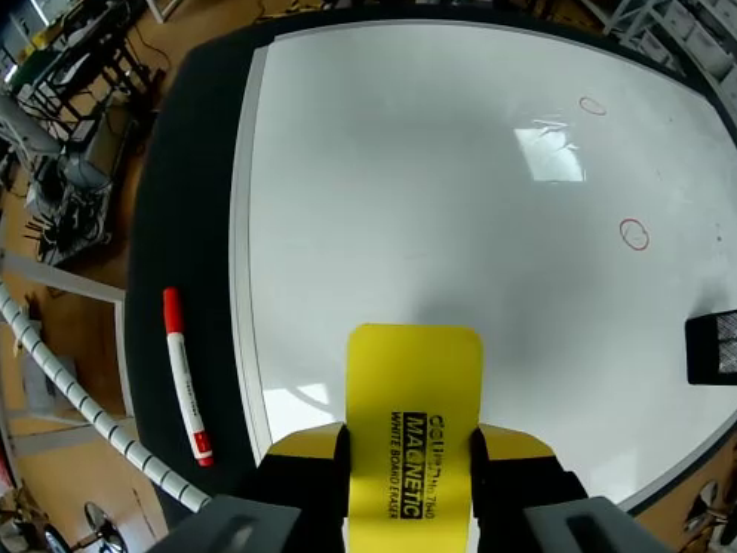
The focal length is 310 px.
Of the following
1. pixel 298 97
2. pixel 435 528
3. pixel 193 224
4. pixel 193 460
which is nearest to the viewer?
pixel 435 528

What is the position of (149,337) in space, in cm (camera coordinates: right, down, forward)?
(-19.9, 5.0, 22.5)

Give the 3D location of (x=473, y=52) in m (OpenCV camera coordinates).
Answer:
(0.108, -0.259, 0.274)

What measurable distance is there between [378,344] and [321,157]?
18.8 cm

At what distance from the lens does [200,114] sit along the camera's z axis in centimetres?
27.7

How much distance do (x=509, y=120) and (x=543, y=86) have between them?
0.088m

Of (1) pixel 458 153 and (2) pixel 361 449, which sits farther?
(1) pixel 458 153

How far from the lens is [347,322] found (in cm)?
21.3

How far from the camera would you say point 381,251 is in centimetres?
22.3

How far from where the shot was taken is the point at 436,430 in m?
0.097

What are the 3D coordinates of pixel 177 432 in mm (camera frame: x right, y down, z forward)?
(-168, 126, 205)

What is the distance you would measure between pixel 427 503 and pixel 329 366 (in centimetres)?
12.8

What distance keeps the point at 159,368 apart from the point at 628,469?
0.427 m

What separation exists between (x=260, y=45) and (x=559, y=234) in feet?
1.318

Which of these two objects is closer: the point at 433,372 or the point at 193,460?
the point at 433,372

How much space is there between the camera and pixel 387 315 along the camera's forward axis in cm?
21.2

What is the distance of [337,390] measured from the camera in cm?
20.3

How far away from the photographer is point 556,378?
7.61 inches

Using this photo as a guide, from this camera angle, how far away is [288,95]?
0.875 ft

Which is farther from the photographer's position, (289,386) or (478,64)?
(478,64)

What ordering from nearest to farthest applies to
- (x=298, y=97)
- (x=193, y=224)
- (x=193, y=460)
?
(x=193, y=460), (x=193, y=224), (x=298, y=97)

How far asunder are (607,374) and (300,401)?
24.2cm

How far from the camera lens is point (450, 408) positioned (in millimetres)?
99
